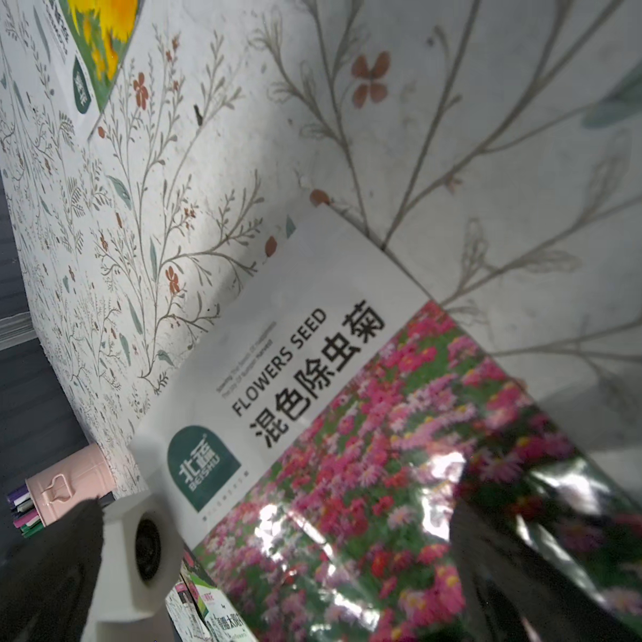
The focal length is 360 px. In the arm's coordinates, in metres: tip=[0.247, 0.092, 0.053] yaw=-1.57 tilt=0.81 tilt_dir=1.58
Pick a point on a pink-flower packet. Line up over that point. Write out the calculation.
Pink-flower packet: pixel (369, 445)
Spot straight below the gripper: (353, 455)
Gap right in the image ≈ 0.003 m
Gap up in the image ≈ 0.003 m
Image right, in the arm's axes = (cos(yaw), sin(yaw)) = (cos(-1.57), sin(-1.57)) = (0.001, -1.000)
Image up, in the arm's axes = (-sin(yaw), cos(yaw)) = (1.000, 0.001)
Move = gap right * image right + gap up * image up = 0.003 * (0.001, -1.000) + 0.003 * (1.000, 0.001) = (0.003, -0.003) m
New position = tip + move = (0.247, 0.092) + (0.003, -0.003) = (0.250, 0.089) m
Length of the move = sqrt(0.003^2 + (-0.003)^2) = 0.004 m
Lined up already (within 0.02 m)? 0.004 < 0.02, so yes
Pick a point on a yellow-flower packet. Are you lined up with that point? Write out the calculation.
Yellow-flower packet: pixel (96, 44)
Spot straight below the gripper: (353, 455)
Gap right in the image ≈ -0.189 m
Gap up in the image ≈ 0.120 m
Image right, in the arm's axes = (cos(yaw), sin(yaw)) = (cos(-1.57), sin(-1.57)) = (0.001, -1.000)
Image up, in the arm's axes = (-sin(yaw), cos(yaw)) = (1.000, 0.001)
Move = gap right * image right + gap up * image up = -0.189 * (0.001, -1.000) + 0.120 * (1.000, 0.001) = (0.120, 0.189) m
New position = tip + move = (0.247, 0.092) + (0.120, 0.189) = (0.367, 0.281) m
Length of the move = sqrt(0.120^2 + 0.189^2) = 0.224 m
Lined up (within 0.02 m)? 0.224 >= 0.02, so no
